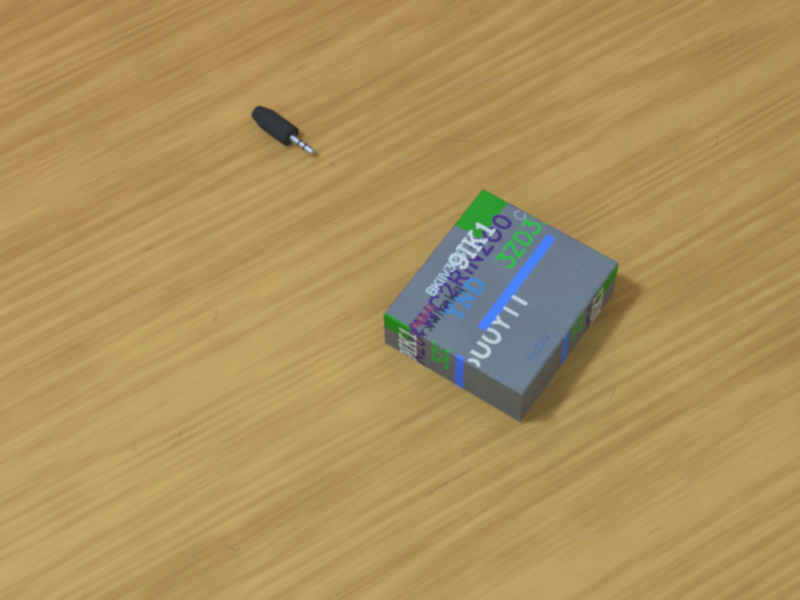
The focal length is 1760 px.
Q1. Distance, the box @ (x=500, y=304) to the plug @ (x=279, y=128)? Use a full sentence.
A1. In the real scene, the box @ (x=500, y=304) and the plug @ (x=279, y=128) are separated by 14.8 centimeters, point to point.

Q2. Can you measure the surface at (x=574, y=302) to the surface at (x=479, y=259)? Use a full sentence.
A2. The Euclidean distance from the surface at (x=574, y=302) to the surface at (x=479, y=259) measures 4.6 centimeters.

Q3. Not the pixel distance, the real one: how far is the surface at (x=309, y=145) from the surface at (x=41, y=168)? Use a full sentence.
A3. A straight line from the surface at (x=309, y=145) to the surface at (x=41, y=168) would be 12.7 centimeters long.

